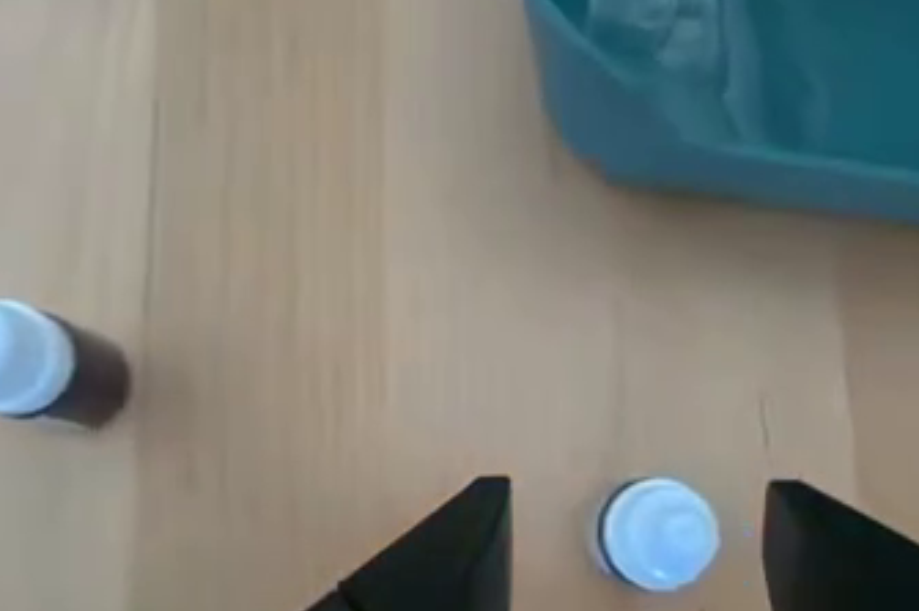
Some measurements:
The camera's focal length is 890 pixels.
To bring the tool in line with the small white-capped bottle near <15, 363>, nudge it left.
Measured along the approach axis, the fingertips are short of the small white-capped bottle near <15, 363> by 1.3in.
